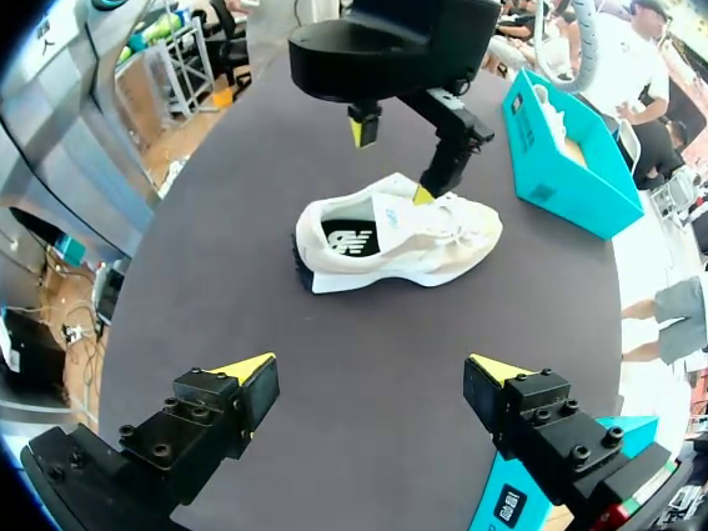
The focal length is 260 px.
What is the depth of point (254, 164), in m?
0.404
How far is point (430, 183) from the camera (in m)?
0.188
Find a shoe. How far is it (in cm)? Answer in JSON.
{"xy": [398, 235], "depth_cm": 28.7}
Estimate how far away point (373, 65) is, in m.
0.092
